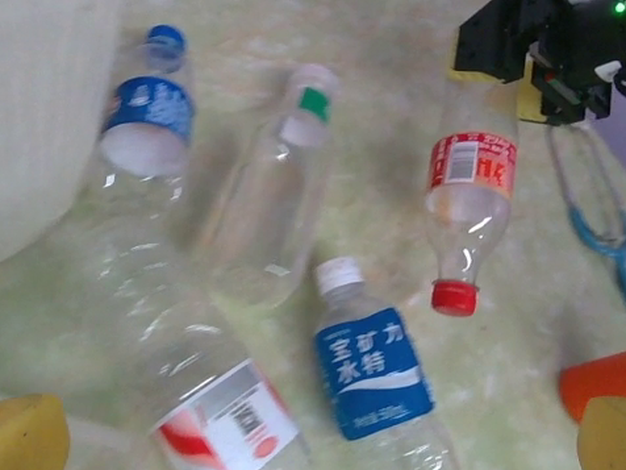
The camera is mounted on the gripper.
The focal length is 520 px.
Q: Which is the farther of the red-capped bottle at (468, 191) and the blue-labelled bottle at (371, 367) from the gripper's fingertips?
A: the red-capped bottle
Q: Is the robot's gripper left of the red-labelled bottle at (211, 420) in this frame? (yes/no)
A: no
Q: Moving forward 0.085 meters, would the gripper's fingertips stop short of the red-labelled bottle at (211, 420)? (yes/no)
A: yes
Q: The red-labelled bottle at (211, 420) is the goal: which vertical direction on screen gets the red-capped bottle at (468, 191) there?
A: down
